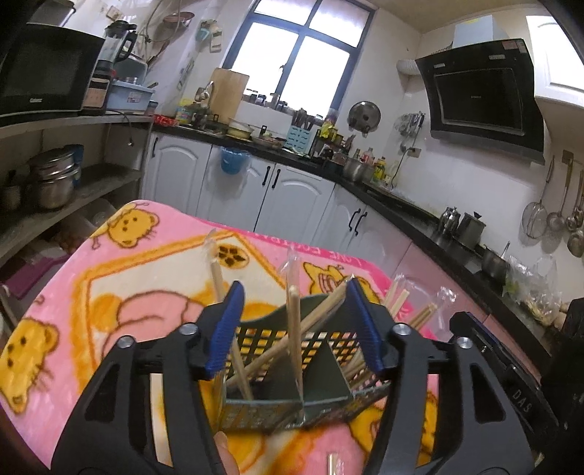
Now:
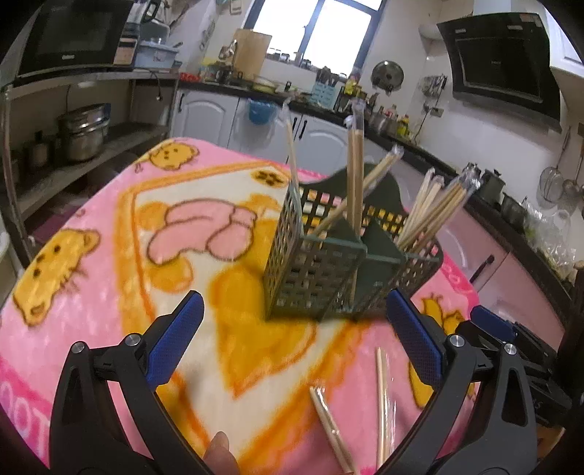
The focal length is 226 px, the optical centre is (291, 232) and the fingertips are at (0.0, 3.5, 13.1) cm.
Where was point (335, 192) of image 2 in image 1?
[277, 328]
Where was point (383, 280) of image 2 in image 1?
[331, 408]
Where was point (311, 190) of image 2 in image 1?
[249, 329]
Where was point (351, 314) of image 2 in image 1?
[302, 427]
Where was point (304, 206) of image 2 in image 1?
[243, 341]
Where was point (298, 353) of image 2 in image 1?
[247, 464]
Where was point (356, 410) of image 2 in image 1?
out of view
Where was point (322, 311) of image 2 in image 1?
[271, 428]
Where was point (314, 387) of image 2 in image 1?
out of view
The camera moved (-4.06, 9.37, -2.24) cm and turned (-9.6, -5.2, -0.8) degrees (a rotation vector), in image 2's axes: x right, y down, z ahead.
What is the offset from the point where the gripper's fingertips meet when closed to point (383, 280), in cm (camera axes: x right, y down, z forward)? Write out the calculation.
Same point in image 1: (331, 408)
Lens distortion: too large to triangulate
Depth by eye ≈ 21.4 cm
Right of the camera ≈ 9.4 cm
Down from the camera ≈ 4.9 cm
From the fingertips = (right, down, depth) − fingertips = (9.4, 4.9, 21.4) − (0.0, 3.5, 13.1) = (9.4, 1.4, 8.3) cm
Between the fingers? no
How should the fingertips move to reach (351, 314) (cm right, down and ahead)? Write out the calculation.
Same point in image 1: (302, 427)
Lens distortion: too large to triangulate
Depth by eye ≈ 24.0 cm
Right of the camera ≈ 6.9 cm
Down from the camera ≈ 9.4 cm
From the fingertips = (right, down, depth) − fingertips = (6.9, 9.4, 24.0) − (0.0, 3.5, 13.1) = (6.9, 5.9, 10.9) cm
Between the fingers? no
